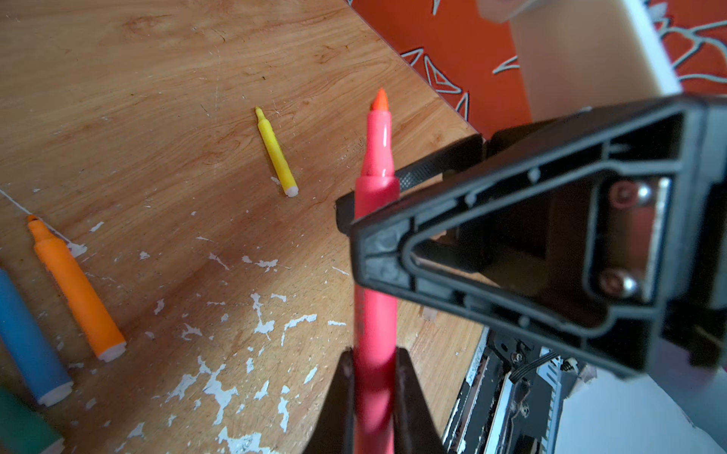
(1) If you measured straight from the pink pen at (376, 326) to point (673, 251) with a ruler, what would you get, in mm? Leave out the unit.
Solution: 79
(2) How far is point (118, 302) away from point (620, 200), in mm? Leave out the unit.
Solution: 304
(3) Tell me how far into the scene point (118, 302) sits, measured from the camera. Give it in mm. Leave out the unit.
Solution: 202
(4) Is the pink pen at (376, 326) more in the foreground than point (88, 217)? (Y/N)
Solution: Y
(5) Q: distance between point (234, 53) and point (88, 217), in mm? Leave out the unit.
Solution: 257
